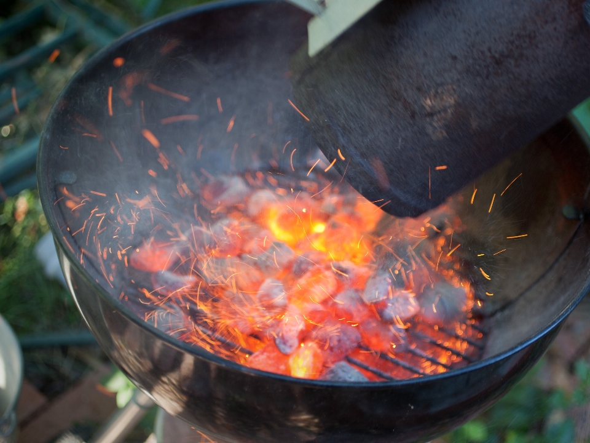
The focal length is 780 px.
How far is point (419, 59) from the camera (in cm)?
67.0
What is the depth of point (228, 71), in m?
0.979
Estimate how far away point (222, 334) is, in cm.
81.4
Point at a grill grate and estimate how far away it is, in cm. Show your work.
Location: (401, 360)
Opposite edges: (194, 325), (482, 350)
Apparent span = sqrt((482 - 194)**2 + (350 - 325)**2) = 289 px
Actual span ~ 31.0 cm
Distance = focal length * actual span / apparent span = 780 * 31.0 / 289 = 83.7 cm
